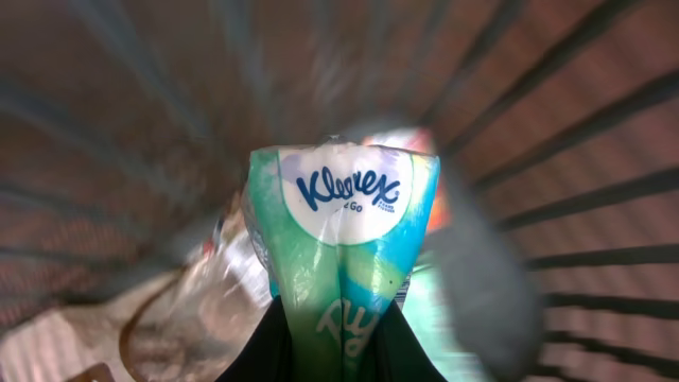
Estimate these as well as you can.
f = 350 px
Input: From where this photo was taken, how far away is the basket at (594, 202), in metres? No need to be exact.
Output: 0.18
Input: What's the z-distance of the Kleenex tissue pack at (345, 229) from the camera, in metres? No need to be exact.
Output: 0.07
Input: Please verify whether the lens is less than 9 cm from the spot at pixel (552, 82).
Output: no
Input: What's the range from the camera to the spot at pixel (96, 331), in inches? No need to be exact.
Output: 9
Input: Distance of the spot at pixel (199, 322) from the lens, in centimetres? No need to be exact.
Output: 24
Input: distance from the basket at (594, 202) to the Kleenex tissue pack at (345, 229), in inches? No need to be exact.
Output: 7
